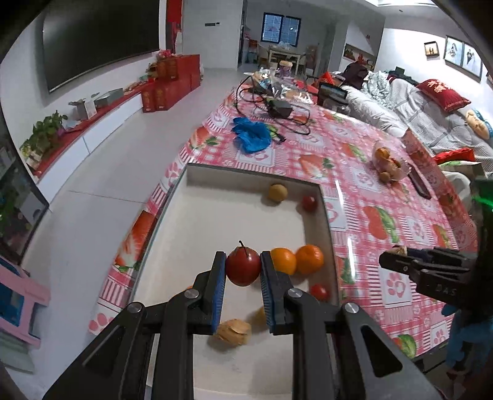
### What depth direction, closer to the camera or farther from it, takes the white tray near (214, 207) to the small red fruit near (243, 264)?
Closer.

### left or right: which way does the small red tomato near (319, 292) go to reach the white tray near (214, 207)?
Left.

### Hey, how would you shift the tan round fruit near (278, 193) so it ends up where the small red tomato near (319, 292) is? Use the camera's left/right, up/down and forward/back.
3.2 cm right; 11.4 cm down; 9.0 cm back.

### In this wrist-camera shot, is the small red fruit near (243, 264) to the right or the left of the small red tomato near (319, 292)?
Left.

